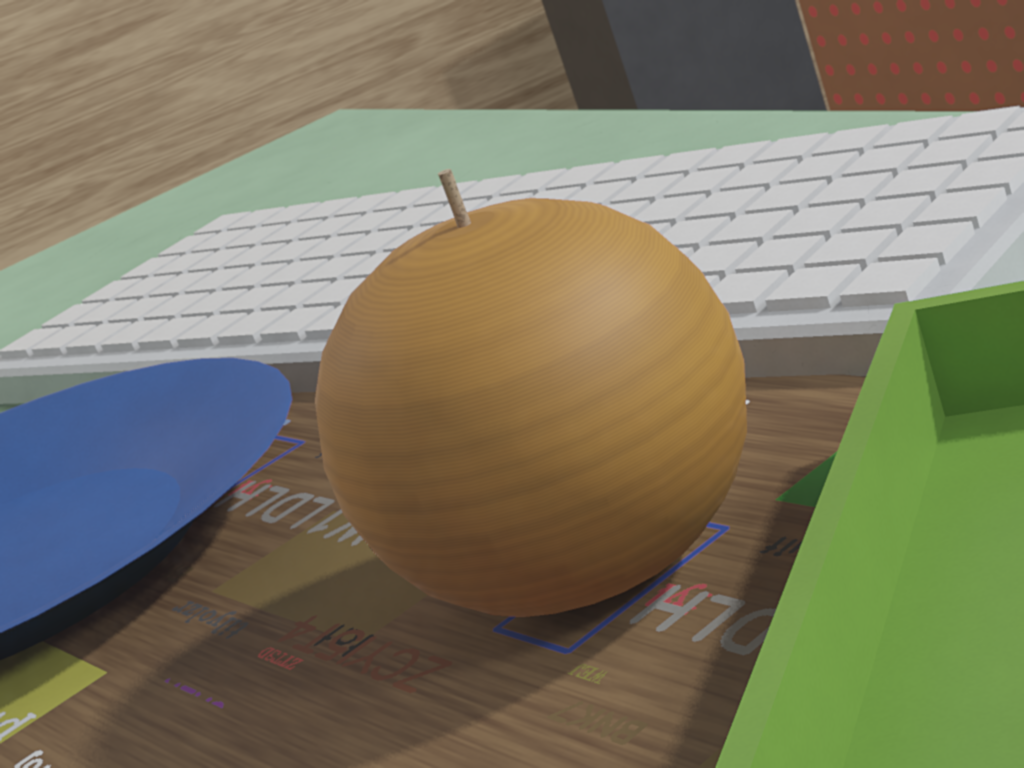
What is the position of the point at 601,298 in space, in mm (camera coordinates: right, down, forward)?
(15, -14, 291)

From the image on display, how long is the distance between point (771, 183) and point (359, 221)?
0.166m

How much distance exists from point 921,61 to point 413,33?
226.1 centimetres

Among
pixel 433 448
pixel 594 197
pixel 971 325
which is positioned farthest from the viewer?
pixel 594 197

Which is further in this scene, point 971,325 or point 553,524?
point 971,325

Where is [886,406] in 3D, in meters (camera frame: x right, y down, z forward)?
(0.064, 0.004, 0.301)

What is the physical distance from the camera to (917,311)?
12.98 inches

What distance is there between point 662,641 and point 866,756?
0.196 feet

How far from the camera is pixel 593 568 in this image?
29.7cm

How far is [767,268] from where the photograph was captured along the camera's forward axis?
0.414 meters

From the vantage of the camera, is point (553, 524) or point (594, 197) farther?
point (594, 197)

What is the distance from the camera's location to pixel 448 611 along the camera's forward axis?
1.120 feet

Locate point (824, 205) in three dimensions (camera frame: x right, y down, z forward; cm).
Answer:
(7.8, -4.5, 44.2)

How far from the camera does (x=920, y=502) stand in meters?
0.311

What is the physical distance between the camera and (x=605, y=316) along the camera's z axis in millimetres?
289

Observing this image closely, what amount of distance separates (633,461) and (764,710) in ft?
0.227

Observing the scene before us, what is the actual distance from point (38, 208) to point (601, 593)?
9.349 feet

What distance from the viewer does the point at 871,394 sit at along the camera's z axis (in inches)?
11.92

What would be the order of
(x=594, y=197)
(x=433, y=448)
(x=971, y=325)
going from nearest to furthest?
(x=433, y=448)
(x=971, y=325)
(x=594, y=197)

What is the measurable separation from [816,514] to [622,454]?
0.113ft

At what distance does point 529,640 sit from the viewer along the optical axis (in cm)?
32.0

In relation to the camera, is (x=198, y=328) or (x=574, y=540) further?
(x=198, y=328)

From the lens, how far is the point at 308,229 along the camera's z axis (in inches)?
23.72
